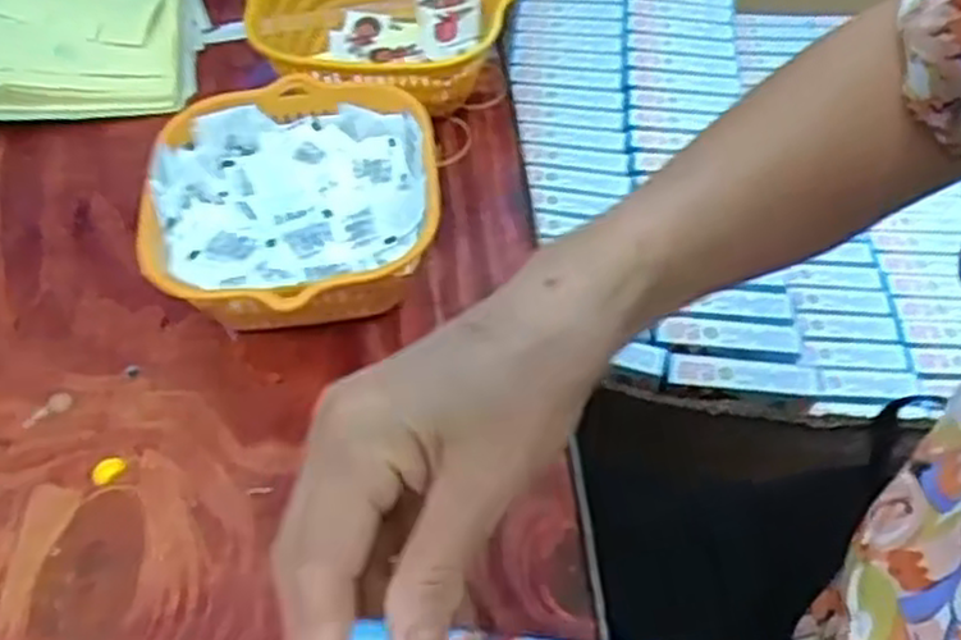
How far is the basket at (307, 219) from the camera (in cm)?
46.5
